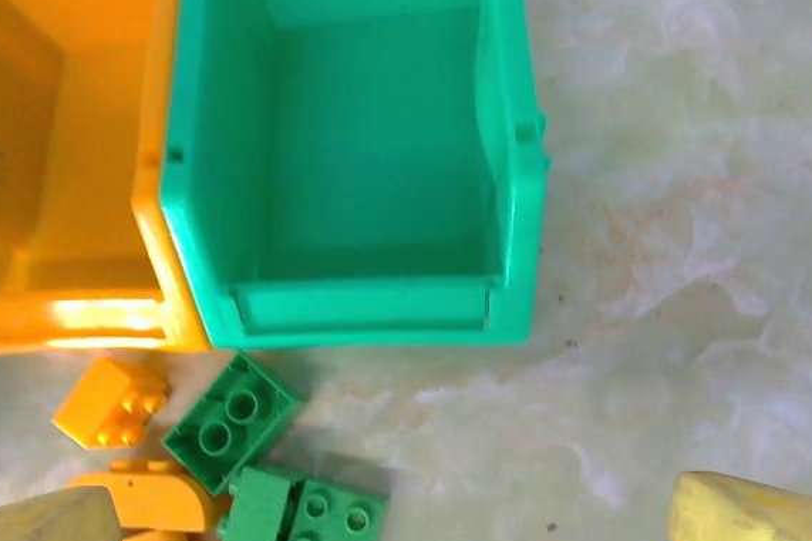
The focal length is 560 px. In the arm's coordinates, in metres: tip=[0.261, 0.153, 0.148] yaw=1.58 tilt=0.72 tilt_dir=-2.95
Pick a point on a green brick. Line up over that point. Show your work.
Green brick: pixel (245, 410)
Spot straight below the gripper: (446, 471)
Gap right in the image: about -0.078 m
Gap up in the image: about 0.026 m
Image right, in the arm's axes = (cos(yaw), sin(yaw)) = (cos(1.58), sin(1.58)) = (-0.009, 1.000)
Image up, in the arm's axes = (-sin(yaw), cos(yaw)) = (-1.000, -0.009)
Move = gap right * image right + gap up * image up = -0.078 * (-0.009, 1.000) + 0.026 * (-1.000, -0.009) = (-0.025, -0.078) m
Target = tip + move = (0.261, 0.153) + (-0.025, -0.078) = (0.236, 0.075) m
Distance to move = sqrt((-0.025)^2 + (-0.078)^2) = 0.082 m
Lined up already (within 0.02 m)? 0.082 >= 0.02, so no
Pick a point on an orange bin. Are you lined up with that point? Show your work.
Orange bin: pixel (50, 249)
Spot straight below the gripper: (446, 471)
Gap right in the image: about -0.185 m
Gap up in the image: about 0.107 m
Image right, in the arm's axes = (cos(yaw), sin(yaw)) = (cos(1.58), sin(1.58)) = (-0.009, 1.000)
Image up, in the arm's axes = (-sin(yaw), cos(yaw)) = (-1.000, -0.009)
Move = gap right * image right + gap up * image up = -0.185 * (-0.009, 1.000) + 0.107 * (-1.000, -0.009) = (-0.105, -0.186) m
Target = tip + move = (0.261, 0.153) + (-0.105, -0.186) = (0.156, -0.033) m
Distance to move = sqrt((-0.105)^2 + (-0.186)^2) = 0.214 m
Lined up (within 0.02 m)? 0.214 >= 0.02, so no
